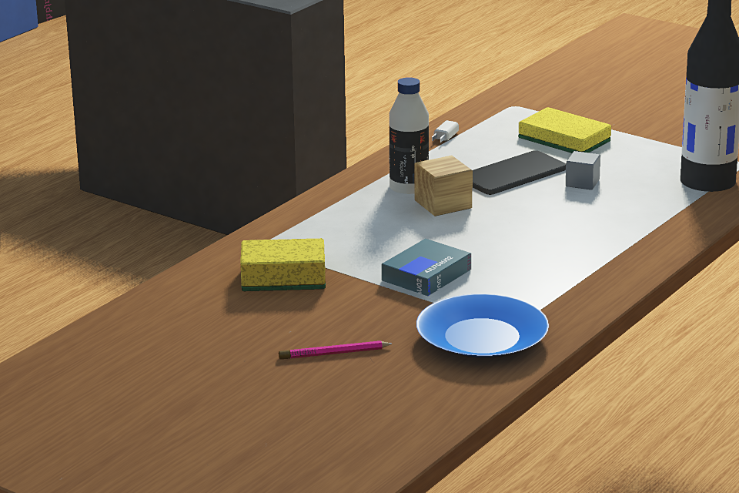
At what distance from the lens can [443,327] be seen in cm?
235.2

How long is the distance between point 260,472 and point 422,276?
1.456 ft

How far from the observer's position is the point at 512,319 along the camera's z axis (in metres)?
2.366

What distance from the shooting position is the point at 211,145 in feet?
13.271

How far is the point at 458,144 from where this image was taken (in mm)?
2872

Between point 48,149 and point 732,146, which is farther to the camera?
point 48,149

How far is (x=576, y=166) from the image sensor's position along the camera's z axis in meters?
2.712

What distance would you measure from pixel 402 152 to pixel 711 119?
416mm

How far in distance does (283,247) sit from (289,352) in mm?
218

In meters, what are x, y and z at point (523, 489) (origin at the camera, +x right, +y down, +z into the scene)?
(0.249, 0.394, 3.232)

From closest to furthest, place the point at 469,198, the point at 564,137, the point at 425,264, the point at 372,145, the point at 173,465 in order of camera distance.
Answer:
the point at 173,465 → the point at 425,264 → the point at 469,198 → the point at 564,137 → the point at 372,145

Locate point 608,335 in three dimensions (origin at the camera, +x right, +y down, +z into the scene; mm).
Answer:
(284, 106, 2371)

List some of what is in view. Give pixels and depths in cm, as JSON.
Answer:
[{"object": "sponge", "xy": [564, 131], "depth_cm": 284.5}, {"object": "plate", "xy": [482, 324], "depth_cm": 236.2}]

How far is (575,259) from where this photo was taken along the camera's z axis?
2.526 metres

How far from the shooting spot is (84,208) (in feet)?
13.934

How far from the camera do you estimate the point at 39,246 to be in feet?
13.379

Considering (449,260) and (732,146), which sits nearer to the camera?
(449,260)

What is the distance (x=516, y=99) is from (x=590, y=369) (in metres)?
0.735
